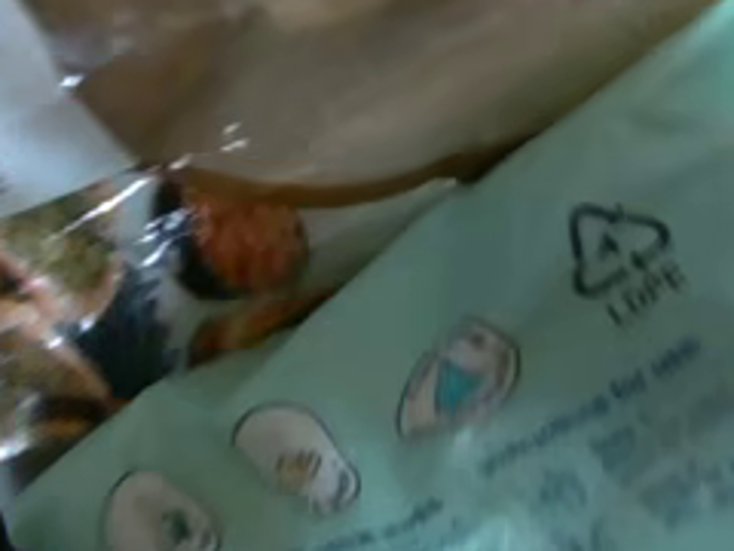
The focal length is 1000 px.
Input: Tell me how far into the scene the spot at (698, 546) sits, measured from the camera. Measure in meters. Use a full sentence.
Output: Along the camera's viewing axis, the spot at (698, 546) is 0.078 m out.
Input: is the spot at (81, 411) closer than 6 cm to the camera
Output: no
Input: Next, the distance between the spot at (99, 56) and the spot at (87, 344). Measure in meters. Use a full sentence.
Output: The segment joining the spot at (99, 56) and the spot at (87, 344) has a length of 0.031 m.
